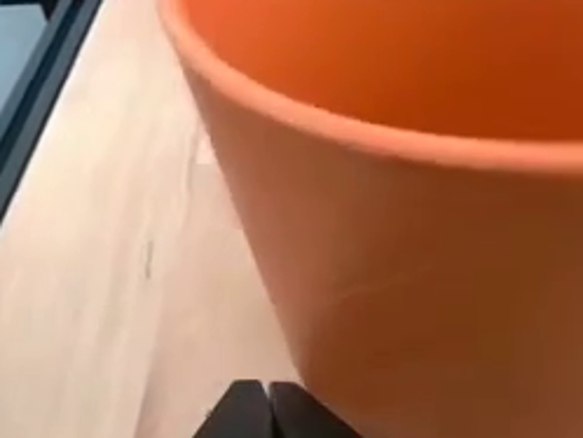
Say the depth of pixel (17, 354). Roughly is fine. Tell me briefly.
The depth of pixel (17, 354) is 18 cm.
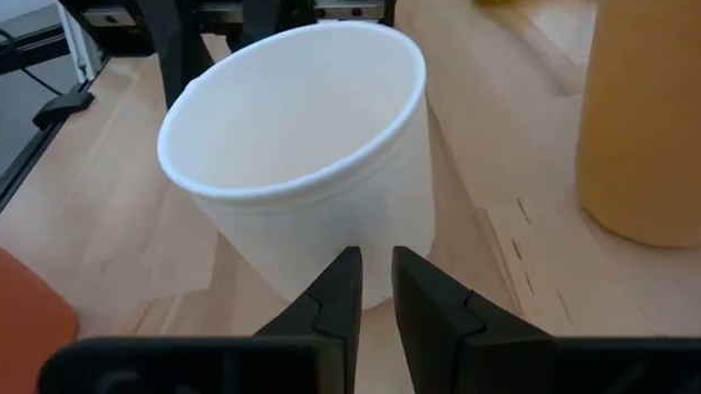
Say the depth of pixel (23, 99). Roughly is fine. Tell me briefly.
The depth of pixel (23, 99) is 42 cm.
